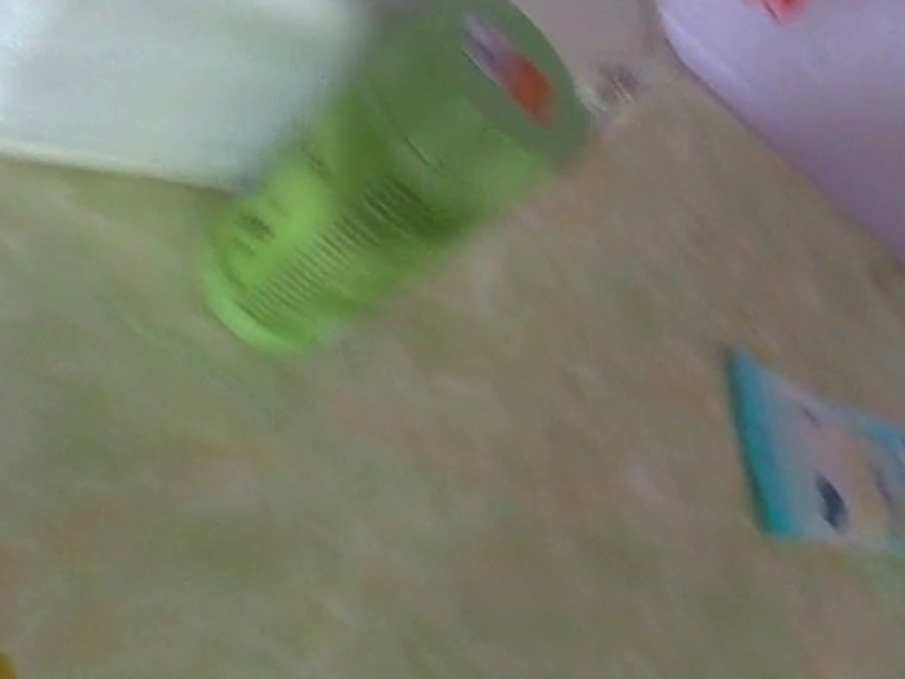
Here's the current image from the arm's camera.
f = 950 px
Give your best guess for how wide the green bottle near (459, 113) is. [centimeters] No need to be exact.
I'd estimate 4 centimeters.

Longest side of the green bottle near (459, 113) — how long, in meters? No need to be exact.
About 0.11 meters, I think.

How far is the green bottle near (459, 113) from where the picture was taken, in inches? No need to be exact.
About 8 inches from the camera.

